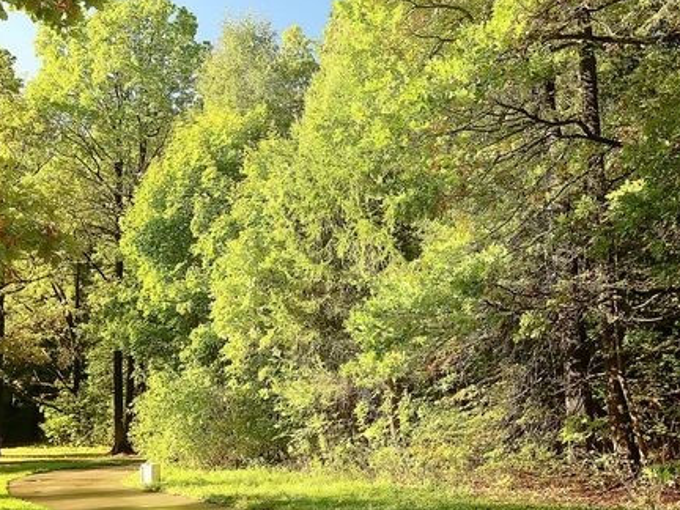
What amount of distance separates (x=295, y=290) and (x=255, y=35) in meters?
16.3

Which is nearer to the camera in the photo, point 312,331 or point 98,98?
point 312,331

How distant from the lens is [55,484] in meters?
14.8

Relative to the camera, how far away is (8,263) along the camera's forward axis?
4553 millimetres

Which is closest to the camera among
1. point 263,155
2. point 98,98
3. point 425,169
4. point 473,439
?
point 425,169

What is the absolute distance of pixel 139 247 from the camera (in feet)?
65.7

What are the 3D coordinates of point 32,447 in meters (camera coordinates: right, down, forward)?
(-14.84, 9.31, 30.18)

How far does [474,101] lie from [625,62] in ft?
12.9

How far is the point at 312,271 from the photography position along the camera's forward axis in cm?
1458

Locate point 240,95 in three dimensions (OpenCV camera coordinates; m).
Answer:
(-3.91, -6.23, 25.03)

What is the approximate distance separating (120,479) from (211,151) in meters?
9.96

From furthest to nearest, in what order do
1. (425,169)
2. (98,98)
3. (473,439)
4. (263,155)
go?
(98,98) > (263,155) > (473,439) > (425,169)

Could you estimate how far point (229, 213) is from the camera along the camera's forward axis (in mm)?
18678

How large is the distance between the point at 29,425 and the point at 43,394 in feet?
22.0

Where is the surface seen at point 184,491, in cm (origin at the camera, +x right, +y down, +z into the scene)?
(-313, 478, 1284)

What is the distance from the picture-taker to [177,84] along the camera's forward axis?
24589 mm

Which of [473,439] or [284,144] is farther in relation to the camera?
[284,144]

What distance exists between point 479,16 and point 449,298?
4.96 meters

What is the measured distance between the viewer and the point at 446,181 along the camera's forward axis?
7.38m

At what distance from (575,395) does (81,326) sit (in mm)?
18236

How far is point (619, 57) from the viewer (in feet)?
29.0

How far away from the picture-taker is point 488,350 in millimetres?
11876

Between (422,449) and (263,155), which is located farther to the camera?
(263,155)
